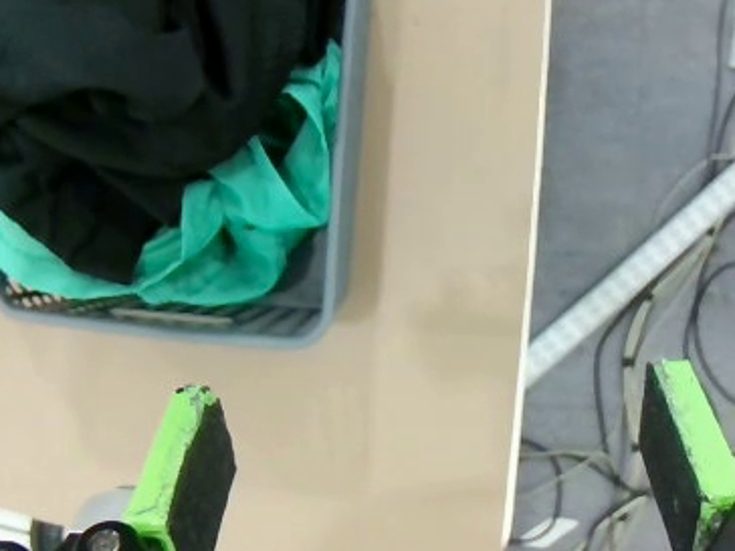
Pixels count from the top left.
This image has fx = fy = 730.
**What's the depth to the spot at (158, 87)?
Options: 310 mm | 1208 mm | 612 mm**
310 mm

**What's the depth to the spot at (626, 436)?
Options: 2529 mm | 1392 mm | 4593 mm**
1392 mm

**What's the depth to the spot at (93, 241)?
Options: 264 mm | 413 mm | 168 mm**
413 mm

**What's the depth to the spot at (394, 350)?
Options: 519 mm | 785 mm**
519 mm

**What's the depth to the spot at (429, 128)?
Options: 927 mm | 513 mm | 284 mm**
513 mm

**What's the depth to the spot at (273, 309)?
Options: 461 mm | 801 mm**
461 mm

